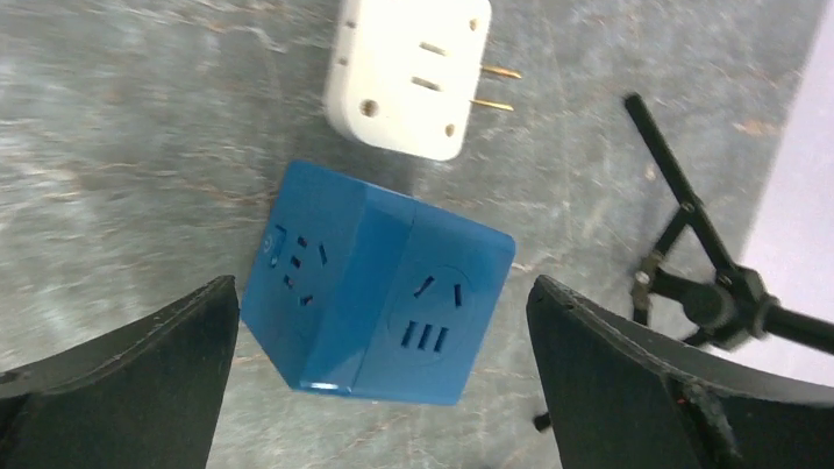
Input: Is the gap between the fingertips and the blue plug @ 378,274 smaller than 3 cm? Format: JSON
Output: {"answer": true}
